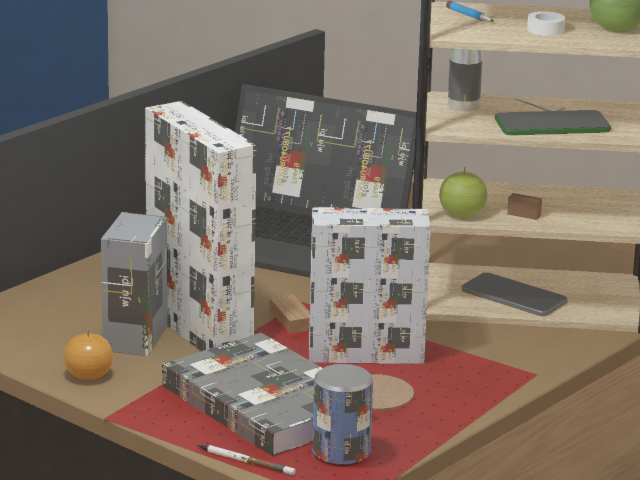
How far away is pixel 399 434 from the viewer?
2919 millimetres

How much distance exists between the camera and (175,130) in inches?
120.59

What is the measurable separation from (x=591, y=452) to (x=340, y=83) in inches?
59.19

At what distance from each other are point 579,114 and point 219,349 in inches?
24.26

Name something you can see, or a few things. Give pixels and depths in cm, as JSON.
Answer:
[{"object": "can", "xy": [342, 414], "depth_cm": 280.5}, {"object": "laptop", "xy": [320, 165], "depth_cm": 355.6}]

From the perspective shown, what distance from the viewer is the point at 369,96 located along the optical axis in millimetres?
5789

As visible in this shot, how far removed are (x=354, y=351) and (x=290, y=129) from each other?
0.58m

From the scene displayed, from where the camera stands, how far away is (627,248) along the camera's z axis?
5.65m

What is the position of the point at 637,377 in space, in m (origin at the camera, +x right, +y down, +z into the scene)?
(0.702, 0.304, 4.989)

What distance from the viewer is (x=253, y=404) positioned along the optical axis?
291.4 cm

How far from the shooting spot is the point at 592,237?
3.17m

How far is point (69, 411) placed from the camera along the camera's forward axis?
9.787 ft

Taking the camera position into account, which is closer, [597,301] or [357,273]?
[357,273]

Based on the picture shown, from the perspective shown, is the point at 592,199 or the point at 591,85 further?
the point at 591,85

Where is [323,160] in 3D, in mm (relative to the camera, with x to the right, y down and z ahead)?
(6, -125, 3554)

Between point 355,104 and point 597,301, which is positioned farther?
point 355,104

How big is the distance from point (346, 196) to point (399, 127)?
138mm

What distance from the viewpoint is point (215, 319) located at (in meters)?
3.07
